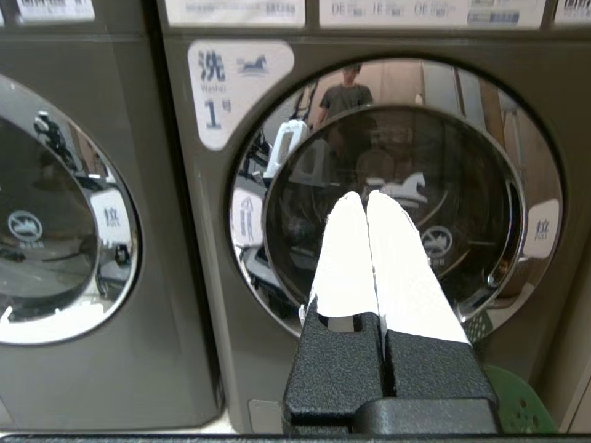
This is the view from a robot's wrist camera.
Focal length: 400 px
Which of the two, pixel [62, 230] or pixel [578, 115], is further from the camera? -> pixel [62, 230]
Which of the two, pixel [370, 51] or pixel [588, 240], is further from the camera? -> pixel [588, 240]
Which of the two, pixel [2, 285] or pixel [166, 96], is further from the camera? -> pixel [2, 285]
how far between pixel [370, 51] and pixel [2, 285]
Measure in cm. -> 78.7 cm
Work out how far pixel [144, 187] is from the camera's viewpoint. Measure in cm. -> 69.6 cm
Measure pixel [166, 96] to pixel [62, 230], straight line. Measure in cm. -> 30.6 cm
